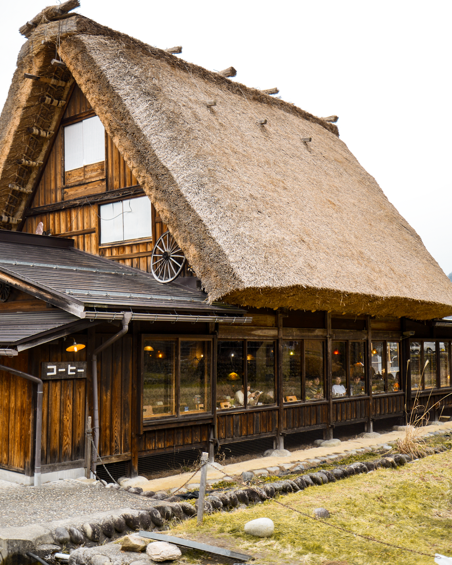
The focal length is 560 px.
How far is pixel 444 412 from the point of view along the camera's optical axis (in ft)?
53.9

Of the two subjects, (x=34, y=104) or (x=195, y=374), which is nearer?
(x=195, y=374)

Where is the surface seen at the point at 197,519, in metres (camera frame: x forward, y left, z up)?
(5.79, 0.29, -2.44)

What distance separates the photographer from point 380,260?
1241cm

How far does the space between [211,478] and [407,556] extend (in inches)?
150

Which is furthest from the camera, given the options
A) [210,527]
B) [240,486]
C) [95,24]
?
[95,24]

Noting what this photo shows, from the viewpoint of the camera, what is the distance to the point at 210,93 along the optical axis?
12.7 metres

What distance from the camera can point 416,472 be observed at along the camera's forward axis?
843cm

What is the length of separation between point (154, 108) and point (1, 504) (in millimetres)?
6825

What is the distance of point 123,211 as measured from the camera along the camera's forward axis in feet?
35.9

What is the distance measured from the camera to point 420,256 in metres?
14.7

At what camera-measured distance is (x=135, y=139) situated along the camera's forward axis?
9.91 metres

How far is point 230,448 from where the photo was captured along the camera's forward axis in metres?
9.91

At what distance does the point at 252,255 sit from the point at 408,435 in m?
4.29

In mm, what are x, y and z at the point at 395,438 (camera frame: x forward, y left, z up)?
(12620, -3791, -3477)

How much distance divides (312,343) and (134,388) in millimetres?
4526

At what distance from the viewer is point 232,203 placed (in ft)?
31.3

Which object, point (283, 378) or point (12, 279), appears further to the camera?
point (283, 378)

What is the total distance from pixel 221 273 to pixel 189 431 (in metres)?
2.64

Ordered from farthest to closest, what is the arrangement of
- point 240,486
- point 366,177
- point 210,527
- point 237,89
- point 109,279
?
point 366,177, point 237,89, point 109,279, point 240,486, point 210,527

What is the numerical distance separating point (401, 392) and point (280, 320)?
5.39m

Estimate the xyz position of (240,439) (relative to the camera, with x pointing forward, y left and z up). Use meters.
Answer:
(9.96, -0.26, -2.78)

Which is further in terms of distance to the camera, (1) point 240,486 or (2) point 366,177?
(2) point 366,177
